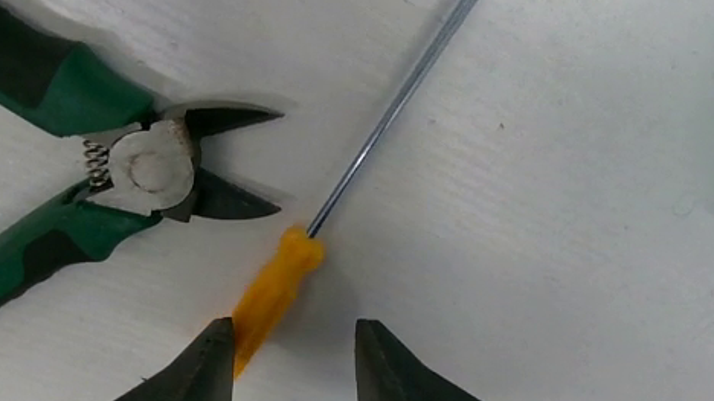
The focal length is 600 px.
To line the green pliers at <145, 176> up horizontally with the small orange screwdriver at <270, 295> in the image, which way should it slide, left or right?
right
Suppose the green pliers at <145, 176> and the small orange screwdriver at <270, 295> swapped spots. In the image, which side of the small orange screwdriver at <270, 295> would the green pliers at <145, 176> then be on: left or right?
right
Looking from the bottom of the picture upward, is the green pliers at <145, 176> seen later than the small orange screwdriver at <270, 295>?
yes
